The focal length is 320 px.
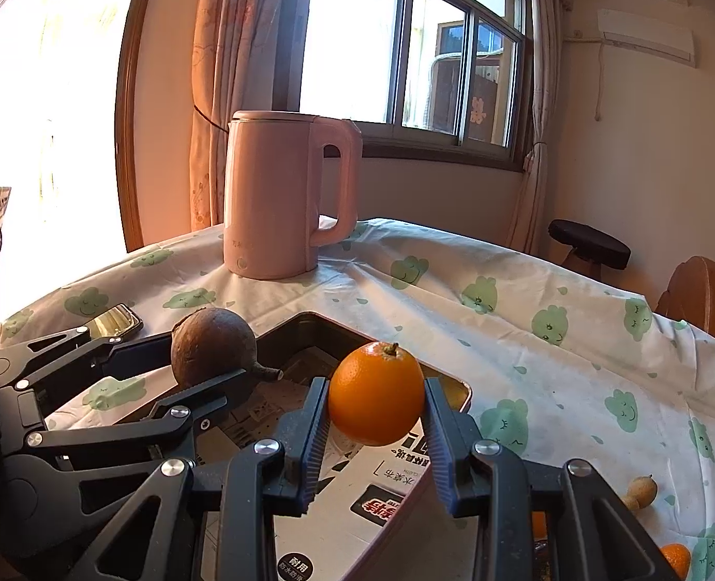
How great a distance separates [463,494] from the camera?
6.1 cm

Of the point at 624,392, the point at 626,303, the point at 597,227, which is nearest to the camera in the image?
the point at 624,392

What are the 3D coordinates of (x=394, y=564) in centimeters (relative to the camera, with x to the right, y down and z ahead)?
(1.8, 14.6, 12.2)

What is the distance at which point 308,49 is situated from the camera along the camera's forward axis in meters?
0.98

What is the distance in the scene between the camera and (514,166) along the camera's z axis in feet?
6.20

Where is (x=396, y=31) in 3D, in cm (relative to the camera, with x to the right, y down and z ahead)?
(16.1, -122.2, 112.0)

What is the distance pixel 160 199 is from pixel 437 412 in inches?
42.38

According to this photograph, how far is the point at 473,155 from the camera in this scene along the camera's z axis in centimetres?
162.9

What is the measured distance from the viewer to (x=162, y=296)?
350mm

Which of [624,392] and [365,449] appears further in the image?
[624,392]

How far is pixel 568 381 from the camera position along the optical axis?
0.25m

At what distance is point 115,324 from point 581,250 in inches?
82.38

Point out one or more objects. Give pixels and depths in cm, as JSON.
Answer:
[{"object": "brown fruit", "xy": [210, 346], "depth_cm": 13.5}]

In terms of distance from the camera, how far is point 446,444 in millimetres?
77

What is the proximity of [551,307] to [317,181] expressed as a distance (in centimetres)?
32.5

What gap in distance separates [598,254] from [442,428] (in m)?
1.99

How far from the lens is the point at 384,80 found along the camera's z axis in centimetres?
124.4

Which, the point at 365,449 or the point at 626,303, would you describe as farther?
the point at 626,303
